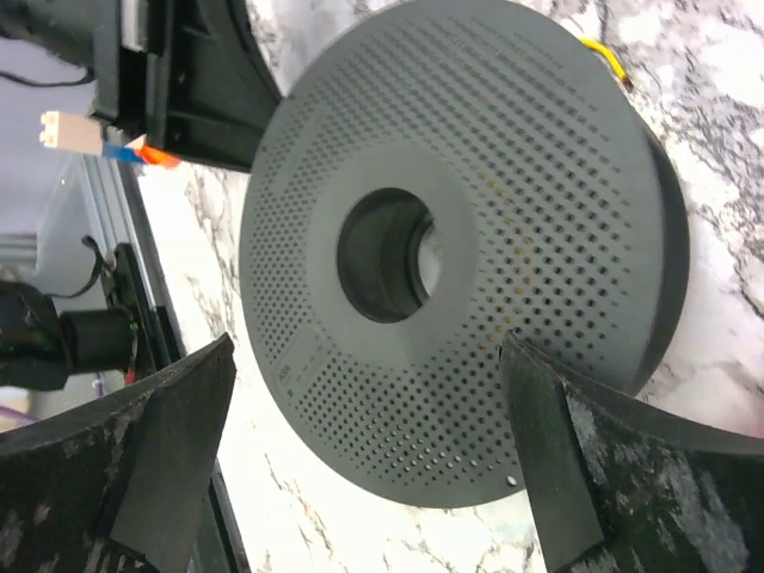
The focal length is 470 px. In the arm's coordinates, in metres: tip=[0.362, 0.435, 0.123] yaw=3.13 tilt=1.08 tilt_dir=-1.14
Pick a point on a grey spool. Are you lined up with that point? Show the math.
Grey spool: pixel (466, 118)
Spot straight below the gripper: (428, 344)
Gap right in the picture ≈ 0.020 m
Gap up in the picture ≈ 0.080 m
Picture right, in the arm's axes = (cos(yaw), sin(yaw)) = (cos(3.13), sin(3.13)) = (-1.000, 0.012)
Picture up, in the arm's axes = (-sin(yaw), cos(yaw)) = (-0.012, -1.000)
Move = gap right × picture right + gap up × picture up = 0.020 × (-1.000, 0.012) + 0.080 × (-0.012, -1.000) = (-0.021, -0.080) m
New position = tip + move = (0.362, 0.435) + (-0.021, -0.080) = (0.341, 0.355) m
Distance to move = √((-0.021)² + (-0.080)²) = 0.083 m
Lined up (within 0.02 m)? 0.083 ≥ 0.02, so no
